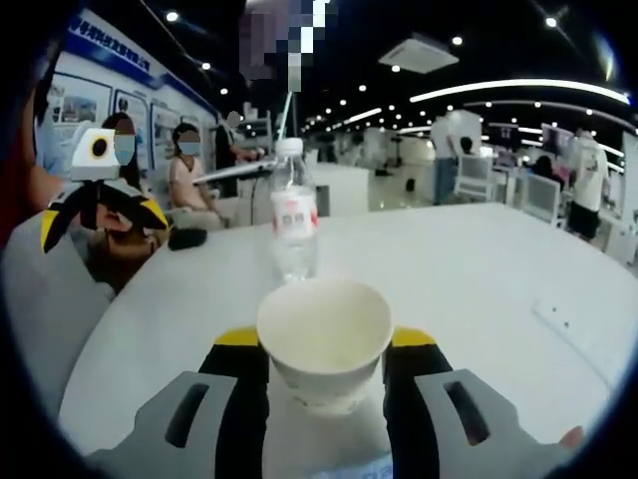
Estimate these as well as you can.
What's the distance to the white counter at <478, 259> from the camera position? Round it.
About 29 cm from the camera.
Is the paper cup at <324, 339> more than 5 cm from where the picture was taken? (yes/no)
Yes
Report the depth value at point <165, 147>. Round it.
I'd say 207 cm.
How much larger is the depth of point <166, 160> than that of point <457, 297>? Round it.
193 cm behind.
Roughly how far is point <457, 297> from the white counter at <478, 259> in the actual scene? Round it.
That's roughly 13 cm.
